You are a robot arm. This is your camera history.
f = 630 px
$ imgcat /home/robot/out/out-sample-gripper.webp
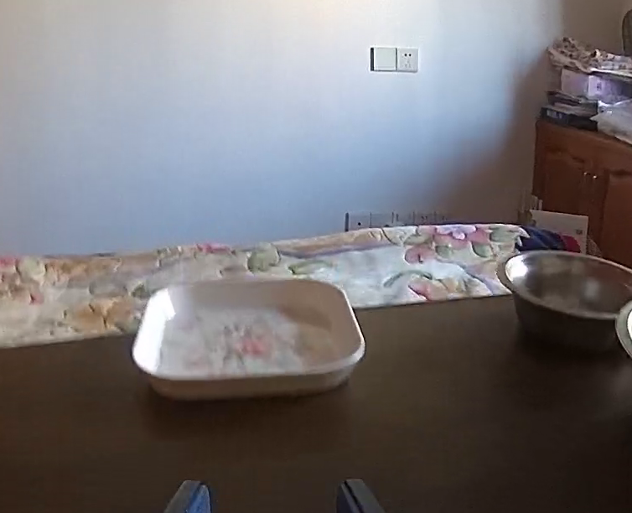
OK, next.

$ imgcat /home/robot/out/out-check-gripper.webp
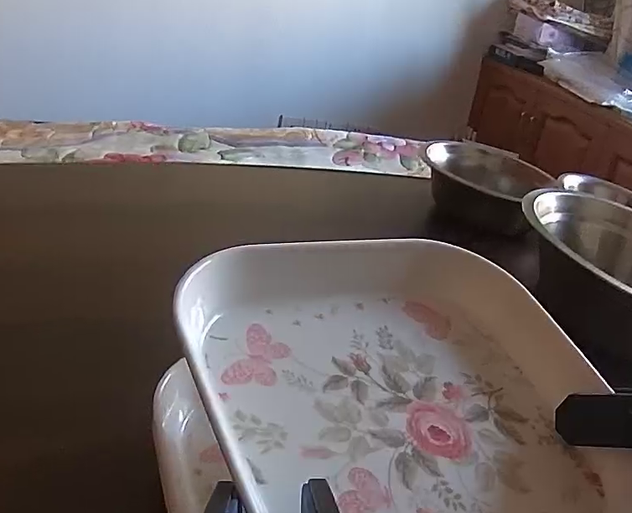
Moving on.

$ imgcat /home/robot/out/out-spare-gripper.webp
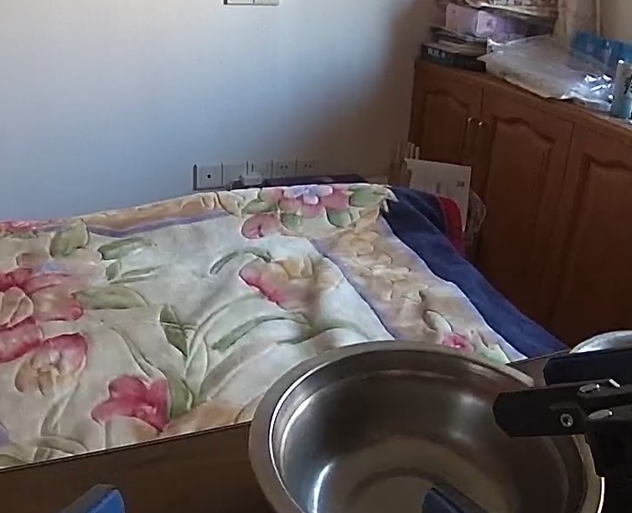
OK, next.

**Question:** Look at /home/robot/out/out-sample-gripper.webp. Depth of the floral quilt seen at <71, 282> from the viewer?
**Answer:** 1.29 metres

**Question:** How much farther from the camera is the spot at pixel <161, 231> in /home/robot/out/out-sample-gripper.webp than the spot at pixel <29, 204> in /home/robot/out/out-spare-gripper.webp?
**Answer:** 0.38 metres

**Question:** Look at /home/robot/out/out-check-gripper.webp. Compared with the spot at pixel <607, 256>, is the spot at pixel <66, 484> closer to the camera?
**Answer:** Yes

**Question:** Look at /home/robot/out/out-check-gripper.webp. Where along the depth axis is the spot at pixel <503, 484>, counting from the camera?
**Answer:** 0.19 metres

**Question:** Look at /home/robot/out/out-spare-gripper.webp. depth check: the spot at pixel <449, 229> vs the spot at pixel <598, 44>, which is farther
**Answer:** The spot at pixel <598, 44>

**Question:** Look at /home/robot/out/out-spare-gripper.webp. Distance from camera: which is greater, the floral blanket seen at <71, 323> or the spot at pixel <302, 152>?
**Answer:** The spot at pixel <302, 152>

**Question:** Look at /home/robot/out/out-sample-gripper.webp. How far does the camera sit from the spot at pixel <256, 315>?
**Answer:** 0.48 metres

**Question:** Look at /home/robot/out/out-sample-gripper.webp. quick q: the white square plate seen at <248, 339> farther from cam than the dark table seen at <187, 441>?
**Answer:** Yes

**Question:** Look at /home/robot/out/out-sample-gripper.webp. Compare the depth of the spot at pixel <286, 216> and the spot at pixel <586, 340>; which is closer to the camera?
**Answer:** The spot at pixel <586, 340>

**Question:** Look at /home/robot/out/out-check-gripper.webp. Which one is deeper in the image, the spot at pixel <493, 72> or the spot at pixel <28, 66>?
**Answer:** The spot at pixel <493, 72>

